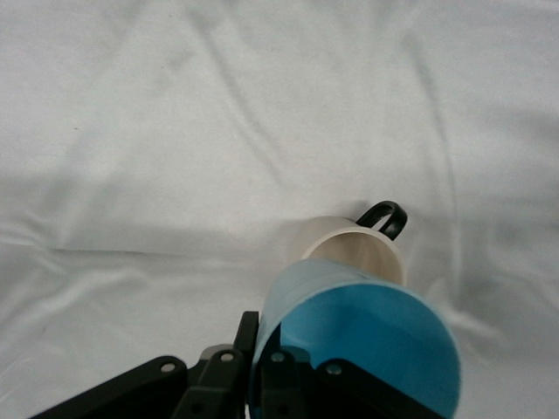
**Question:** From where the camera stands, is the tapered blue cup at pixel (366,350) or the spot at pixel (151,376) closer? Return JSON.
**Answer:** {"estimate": "spot at pixel (151,376)"}

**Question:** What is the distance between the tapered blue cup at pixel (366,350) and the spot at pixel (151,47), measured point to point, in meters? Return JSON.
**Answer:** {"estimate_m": 0.32}

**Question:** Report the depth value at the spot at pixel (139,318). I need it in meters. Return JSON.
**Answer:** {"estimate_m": 0.36}

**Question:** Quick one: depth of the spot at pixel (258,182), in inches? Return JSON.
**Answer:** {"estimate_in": 14}

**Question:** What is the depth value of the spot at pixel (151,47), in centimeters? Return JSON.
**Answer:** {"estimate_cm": 32}

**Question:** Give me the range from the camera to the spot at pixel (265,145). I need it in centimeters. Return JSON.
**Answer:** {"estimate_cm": 34}

